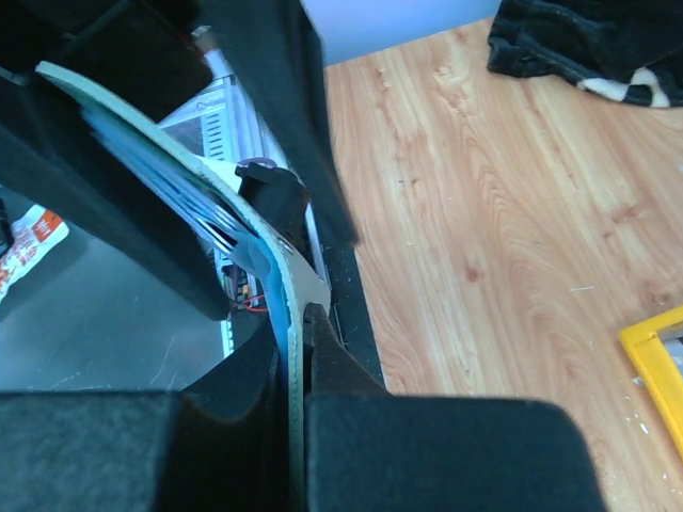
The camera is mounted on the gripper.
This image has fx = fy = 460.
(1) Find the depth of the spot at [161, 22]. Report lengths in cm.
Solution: Maybe 13.2 cm.
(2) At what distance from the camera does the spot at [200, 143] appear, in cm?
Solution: 62.3 cm from the camera.
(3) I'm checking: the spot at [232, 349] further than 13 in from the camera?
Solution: yes
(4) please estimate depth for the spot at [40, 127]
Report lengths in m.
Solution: Roughly 0.114 m from the viewpoint.
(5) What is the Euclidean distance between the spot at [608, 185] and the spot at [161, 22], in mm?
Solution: Looks like 501 mm.
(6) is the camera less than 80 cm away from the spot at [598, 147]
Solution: yes
